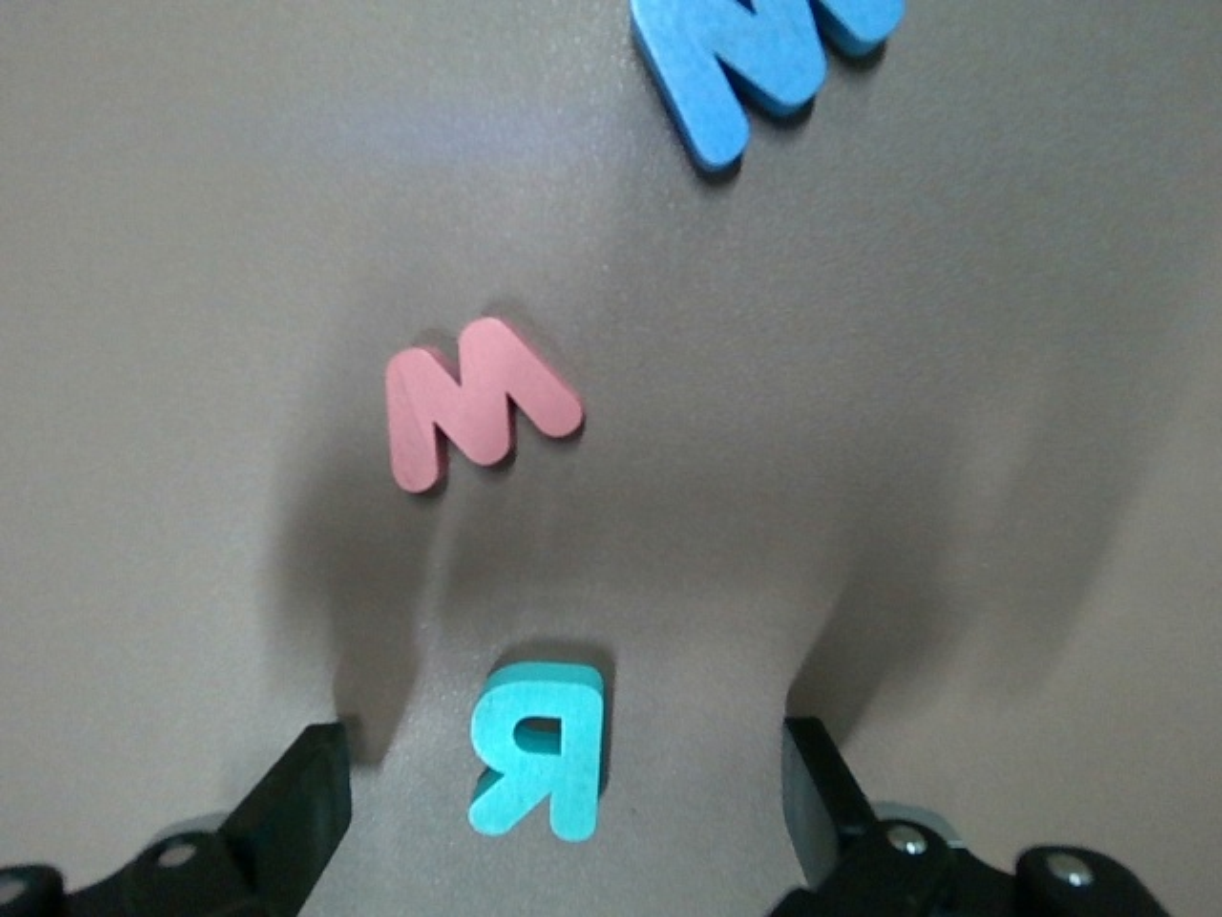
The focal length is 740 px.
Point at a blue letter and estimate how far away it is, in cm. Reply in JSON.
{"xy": [537, 765], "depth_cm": 14.2}
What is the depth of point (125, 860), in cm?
15.8
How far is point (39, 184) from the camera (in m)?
0.13
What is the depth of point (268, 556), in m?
0.14
